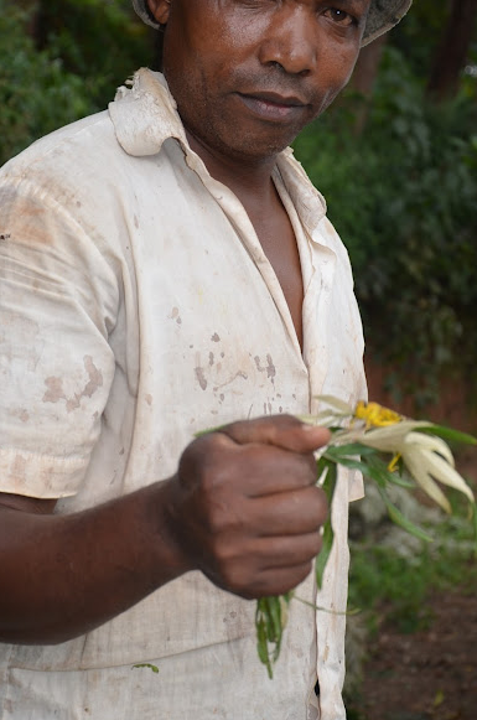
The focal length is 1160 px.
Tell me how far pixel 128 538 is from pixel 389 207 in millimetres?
5889

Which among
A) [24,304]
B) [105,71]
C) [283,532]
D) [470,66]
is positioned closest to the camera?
[283,532]

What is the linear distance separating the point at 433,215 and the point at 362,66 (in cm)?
114

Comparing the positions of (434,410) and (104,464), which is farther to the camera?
(434,410)

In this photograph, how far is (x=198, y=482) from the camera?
3.65 feet

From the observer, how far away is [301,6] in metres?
1.60

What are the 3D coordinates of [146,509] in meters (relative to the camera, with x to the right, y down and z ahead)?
(-0.09, 0.15, 1.18)

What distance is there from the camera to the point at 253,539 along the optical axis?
1.12 metres

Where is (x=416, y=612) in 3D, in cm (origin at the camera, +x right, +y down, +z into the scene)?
(84, 119, 548)

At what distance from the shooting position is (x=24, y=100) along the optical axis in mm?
5454

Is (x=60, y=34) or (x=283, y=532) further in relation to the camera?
(x=60, y=34)

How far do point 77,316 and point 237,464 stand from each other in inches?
13.7

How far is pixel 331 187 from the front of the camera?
669 centimetres

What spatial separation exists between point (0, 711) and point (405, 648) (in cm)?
400

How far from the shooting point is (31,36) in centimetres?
774

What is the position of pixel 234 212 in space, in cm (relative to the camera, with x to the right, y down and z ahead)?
(-1, -21, 162)

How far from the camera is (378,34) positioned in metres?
2.01

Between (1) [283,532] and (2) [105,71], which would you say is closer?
(1) [283,532]

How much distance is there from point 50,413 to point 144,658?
364 millimetres

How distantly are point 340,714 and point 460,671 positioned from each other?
3.47 meters

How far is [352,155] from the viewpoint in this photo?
22.8ft

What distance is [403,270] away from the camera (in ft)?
22.9

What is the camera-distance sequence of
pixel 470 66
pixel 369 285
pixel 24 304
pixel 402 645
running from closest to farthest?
1. pixel 24 304
2. pixel 402 645
3. pixel 369 285
4. pixel 470 66
